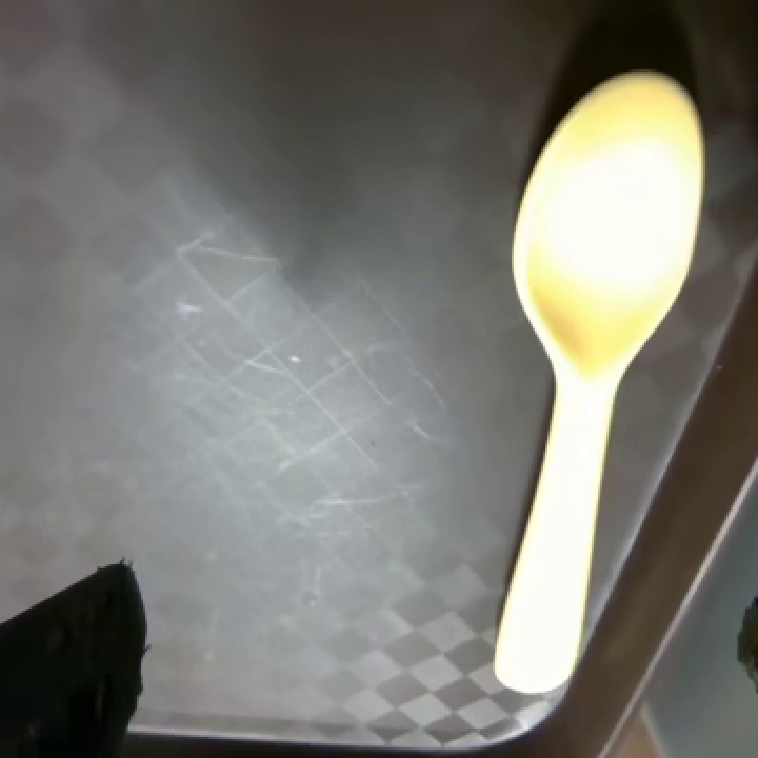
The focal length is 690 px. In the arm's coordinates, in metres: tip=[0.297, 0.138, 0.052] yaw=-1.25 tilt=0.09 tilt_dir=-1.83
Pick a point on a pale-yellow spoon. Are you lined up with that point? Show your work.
Pale-yellow spoon: pixel (605, 230)
Spot straight below the gripper: (418, 405)
Offset right in the picture: about 0.033 m
Offset up in the picture: about 0.043 m
Picture right, in the arm's axes = (cos(yaw), sin(yaw)) = (cos(-1.25), sin(-1.25)) = (0.315, -0.949)
Picture up, in the arm's axes = (-sin(yaw), cos(yaw)) = (0.949, 0.315)
Move = offset right * picture right + offset up * picture up = 0.033 * (0.315, -0.949) + 0.043 * (0.949, 0.315) = (0.051, -0.018) m
Goal = tip + move = (0.297, 0.138) + (0.051, -0.018) = (0.348, 0.120) m
Length of the move = sqrt(0.051^2 + (-0.018)^2) = 0.054 m
Lined up (within 0.02 m)? 0.054 >= 0.02, so no
